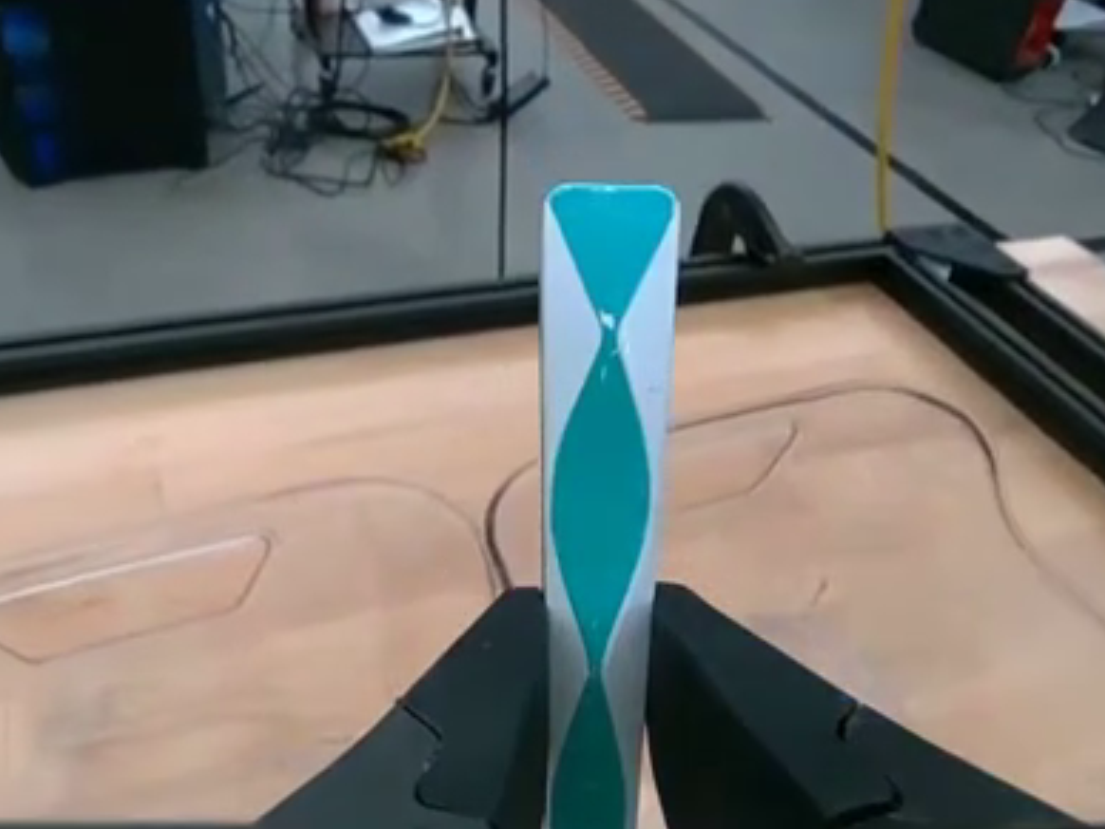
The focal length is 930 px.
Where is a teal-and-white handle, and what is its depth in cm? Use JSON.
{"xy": [608, 380], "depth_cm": 9.1}
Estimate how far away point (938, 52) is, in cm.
380.8
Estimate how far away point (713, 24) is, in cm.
383.1
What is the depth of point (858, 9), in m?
4.212
